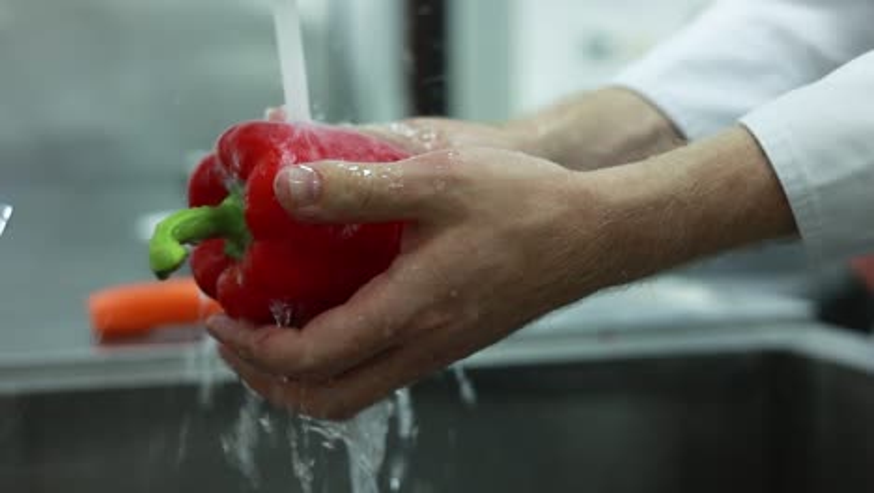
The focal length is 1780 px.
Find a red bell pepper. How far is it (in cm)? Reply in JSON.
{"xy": [266, 234], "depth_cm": 68.6}
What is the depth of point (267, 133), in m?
0.70
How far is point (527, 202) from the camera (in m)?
0.68
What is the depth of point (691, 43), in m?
1.00
